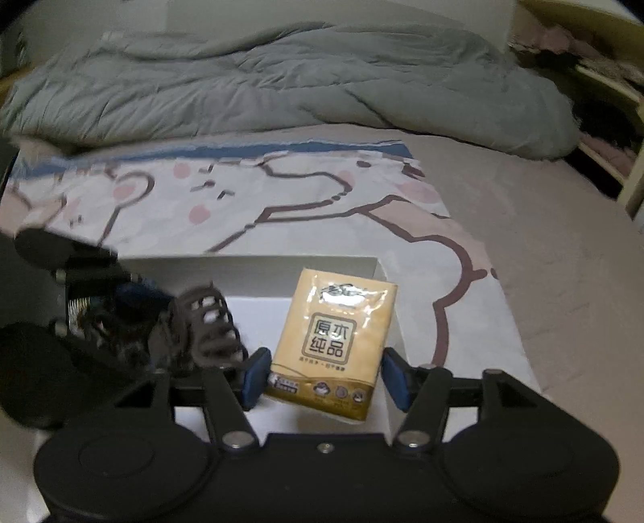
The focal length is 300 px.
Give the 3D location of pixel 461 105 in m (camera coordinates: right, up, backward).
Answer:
(0.338, 0.446, -0.619)

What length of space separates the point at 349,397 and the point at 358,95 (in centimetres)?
67.0

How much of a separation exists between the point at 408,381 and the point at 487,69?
104.4 centimetres

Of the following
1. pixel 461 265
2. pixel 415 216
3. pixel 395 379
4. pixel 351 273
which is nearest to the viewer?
pixel 395 379

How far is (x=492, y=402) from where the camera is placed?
0.07 meters

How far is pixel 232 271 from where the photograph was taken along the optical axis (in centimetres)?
25.1

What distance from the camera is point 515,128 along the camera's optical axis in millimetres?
627

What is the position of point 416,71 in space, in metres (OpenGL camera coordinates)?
(0.250, 0.596, -0.679)

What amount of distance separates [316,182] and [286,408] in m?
0.32

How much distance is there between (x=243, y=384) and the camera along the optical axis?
3.79 inches

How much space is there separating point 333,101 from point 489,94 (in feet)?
1.53

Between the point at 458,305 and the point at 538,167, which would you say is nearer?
the point at 458,305

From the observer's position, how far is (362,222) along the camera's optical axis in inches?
13.97

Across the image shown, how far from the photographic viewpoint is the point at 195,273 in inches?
9.78

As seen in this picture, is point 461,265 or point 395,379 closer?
point 395,379

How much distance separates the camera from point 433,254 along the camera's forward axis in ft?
1.01

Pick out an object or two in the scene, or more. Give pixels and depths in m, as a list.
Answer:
- yellow tissue pack (336,345): 0.126 m

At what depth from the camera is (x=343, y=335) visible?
0.418 feet
